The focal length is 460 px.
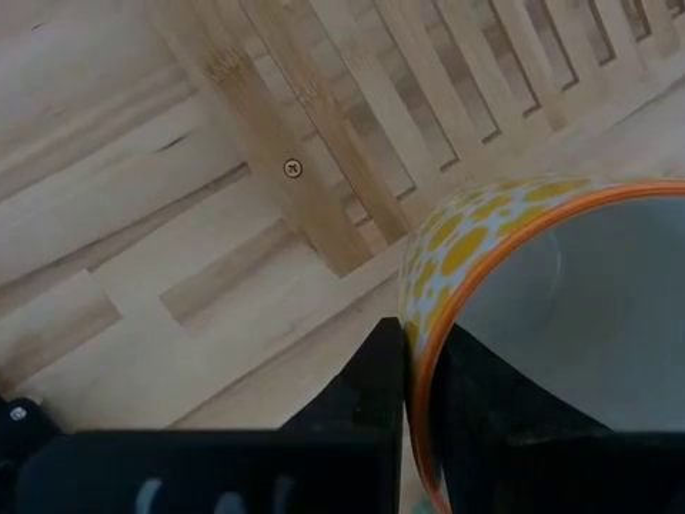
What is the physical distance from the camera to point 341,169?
0.22m

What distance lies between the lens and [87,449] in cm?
3.6

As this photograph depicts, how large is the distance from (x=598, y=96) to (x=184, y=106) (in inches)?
11.10

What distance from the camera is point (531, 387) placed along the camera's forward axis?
0.226 ft

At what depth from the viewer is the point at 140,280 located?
1.207ft

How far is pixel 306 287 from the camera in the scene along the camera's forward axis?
39.7cm

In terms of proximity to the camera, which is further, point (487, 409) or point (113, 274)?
point (113, 274)

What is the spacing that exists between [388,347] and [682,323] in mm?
99

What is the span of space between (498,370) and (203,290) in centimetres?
33.4

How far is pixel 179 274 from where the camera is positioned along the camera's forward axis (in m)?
0.37

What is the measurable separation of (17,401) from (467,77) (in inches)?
14.44

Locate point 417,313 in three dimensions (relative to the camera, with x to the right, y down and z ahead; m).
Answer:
(0.016, 0.012, 0.099)

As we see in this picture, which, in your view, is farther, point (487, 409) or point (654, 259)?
point (654, 259)

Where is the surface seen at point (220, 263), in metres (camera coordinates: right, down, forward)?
(-0.097, 0.005, 0.379)

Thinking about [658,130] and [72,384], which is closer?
[72,384]

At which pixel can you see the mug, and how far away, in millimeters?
(602, 314), 148 millimeters

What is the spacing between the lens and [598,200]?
77 mm

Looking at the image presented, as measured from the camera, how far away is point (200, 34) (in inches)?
7.89
